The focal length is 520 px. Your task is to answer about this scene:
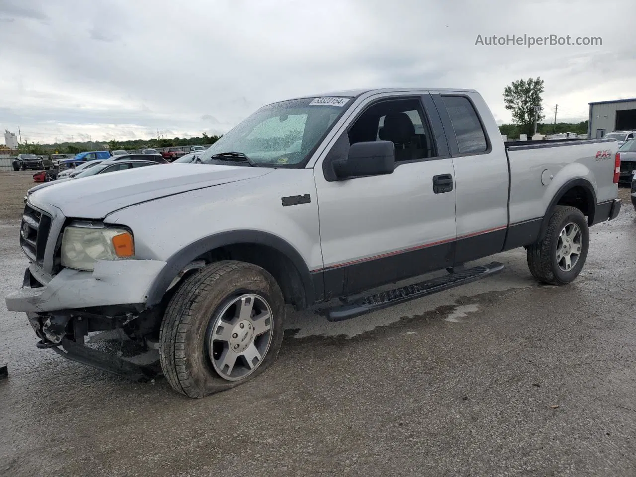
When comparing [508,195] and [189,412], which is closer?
[189,412]

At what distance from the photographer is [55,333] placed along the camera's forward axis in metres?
3.02

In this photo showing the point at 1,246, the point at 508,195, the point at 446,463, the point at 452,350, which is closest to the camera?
the point at 446,463

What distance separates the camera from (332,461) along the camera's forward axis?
101 inches

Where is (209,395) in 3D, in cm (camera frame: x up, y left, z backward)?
(-98, 68, -323)

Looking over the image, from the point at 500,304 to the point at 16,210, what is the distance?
14.4 metres

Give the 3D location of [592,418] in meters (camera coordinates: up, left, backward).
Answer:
(-1.01, -1.54, -2.90)

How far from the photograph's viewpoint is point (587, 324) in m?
4.34

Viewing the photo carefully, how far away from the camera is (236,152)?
4.12 m

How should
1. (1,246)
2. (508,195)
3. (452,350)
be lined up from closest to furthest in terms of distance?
(452,350) → (508,195) → (1,246)

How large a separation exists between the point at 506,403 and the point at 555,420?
284 millimetres

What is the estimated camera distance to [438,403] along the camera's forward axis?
10.1ft

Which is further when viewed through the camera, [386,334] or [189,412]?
[386,334]

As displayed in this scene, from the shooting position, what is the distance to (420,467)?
8.19 ft

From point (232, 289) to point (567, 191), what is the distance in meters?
3.93

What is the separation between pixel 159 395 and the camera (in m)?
3.30

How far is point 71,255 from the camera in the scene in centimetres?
299

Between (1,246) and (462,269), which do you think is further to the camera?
(1,246)

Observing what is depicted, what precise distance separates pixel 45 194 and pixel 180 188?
1005 mm

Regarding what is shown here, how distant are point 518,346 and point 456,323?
639 millimetres

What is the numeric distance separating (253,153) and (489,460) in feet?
8.68

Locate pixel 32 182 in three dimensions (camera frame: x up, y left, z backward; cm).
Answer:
(345, 1751, -3162)

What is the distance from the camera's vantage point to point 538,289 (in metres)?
5.38
